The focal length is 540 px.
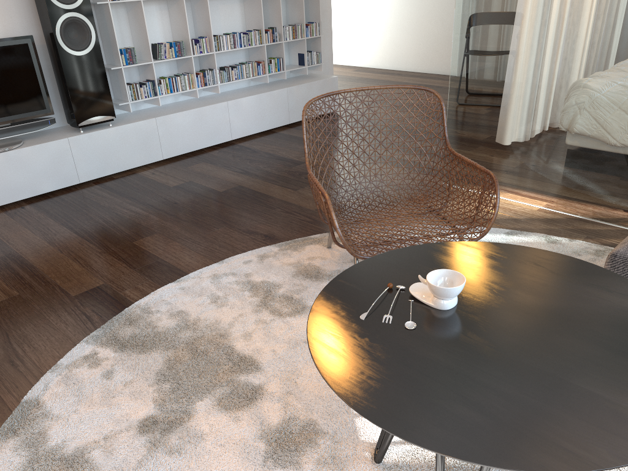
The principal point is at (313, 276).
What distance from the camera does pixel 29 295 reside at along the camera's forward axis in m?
2.39

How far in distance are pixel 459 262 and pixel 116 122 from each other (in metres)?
3.11

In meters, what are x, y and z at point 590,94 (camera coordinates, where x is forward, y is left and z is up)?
(2.58, -1.32, 0.87)

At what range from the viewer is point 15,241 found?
2908 mm

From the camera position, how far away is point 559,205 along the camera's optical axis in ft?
9.49

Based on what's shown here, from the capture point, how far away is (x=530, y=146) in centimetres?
288

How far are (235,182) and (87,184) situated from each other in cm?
102

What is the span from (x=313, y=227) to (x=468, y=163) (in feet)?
2.91

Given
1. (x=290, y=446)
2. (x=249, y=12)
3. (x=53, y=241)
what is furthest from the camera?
(x=249, y=12)

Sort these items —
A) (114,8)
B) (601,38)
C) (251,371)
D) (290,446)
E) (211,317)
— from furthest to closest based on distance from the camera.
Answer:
(114,8), (601,38), (211,317), (251,371), (290,446)

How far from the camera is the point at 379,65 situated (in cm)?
731

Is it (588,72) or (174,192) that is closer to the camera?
(588,72)

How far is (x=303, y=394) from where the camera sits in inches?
68.2

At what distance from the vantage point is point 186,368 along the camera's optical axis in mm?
1882

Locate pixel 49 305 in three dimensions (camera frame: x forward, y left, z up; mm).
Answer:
(2306, 1123, -125)

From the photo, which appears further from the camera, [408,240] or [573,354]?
[408,240]

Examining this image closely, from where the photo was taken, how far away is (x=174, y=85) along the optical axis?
13.3 ft

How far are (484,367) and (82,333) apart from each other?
1.61m

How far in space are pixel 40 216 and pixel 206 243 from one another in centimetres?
117

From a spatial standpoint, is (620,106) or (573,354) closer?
(573,354)

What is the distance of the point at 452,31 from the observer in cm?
641

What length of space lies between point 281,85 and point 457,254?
3.67 metres

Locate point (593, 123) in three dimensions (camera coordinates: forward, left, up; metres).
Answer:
(2.62, -1.35, 0.74)
